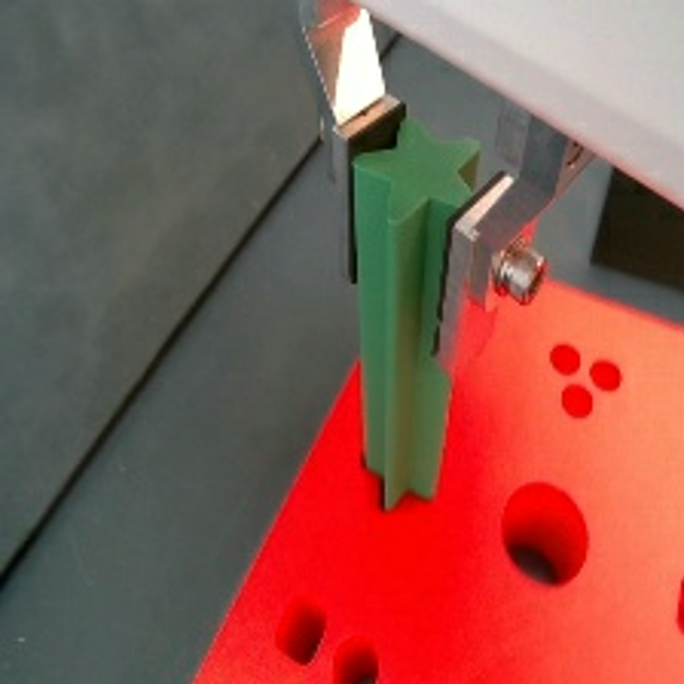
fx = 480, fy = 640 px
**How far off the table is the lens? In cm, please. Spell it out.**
Twenty-four centimetres

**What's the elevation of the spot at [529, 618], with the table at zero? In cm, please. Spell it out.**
Five centimetres

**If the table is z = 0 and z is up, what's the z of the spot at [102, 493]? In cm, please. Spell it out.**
Zero centimetres

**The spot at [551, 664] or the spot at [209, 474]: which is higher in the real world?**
The spot at [551, 664]

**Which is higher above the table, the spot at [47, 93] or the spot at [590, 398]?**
The spot at [47, 93]

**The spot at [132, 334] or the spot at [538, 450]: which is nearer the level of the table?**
The spot at [132, 334]

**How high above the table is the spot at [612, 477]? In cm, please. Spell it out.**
Five centimetres

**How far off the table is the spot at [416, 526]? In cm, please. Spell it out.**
Five centimetres

